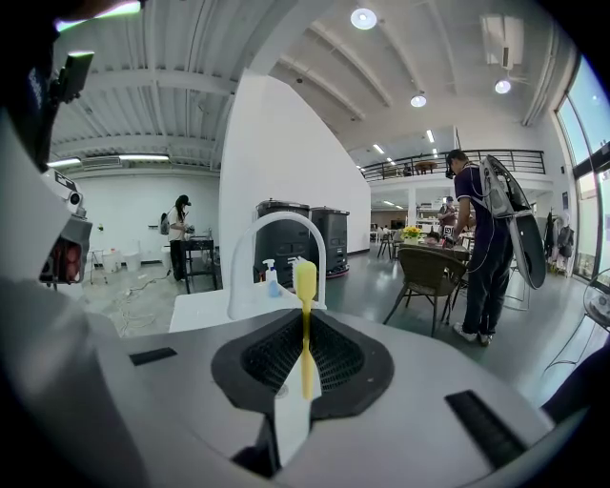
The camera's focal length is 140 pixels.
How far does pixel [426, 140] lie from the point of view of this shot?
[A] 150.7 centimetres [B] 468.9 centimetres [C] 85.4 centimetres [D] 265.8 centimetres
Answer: B
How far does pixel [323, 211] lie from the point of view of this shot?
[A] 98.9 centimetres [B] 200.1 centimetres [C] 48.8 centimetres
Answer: B
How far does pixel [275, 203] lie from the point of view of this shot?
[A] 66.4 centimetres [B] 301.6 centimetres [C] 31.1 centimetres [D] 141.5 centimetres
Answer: D
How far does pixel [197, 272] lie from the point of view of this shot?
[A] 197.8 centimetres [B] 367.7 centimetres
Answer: A
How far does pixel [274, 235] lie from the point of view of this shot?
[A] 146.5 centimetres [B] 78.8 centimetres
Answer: A
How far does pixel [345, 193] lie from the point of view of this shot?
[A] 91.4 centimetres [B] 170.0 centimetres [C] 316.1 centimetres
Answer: C
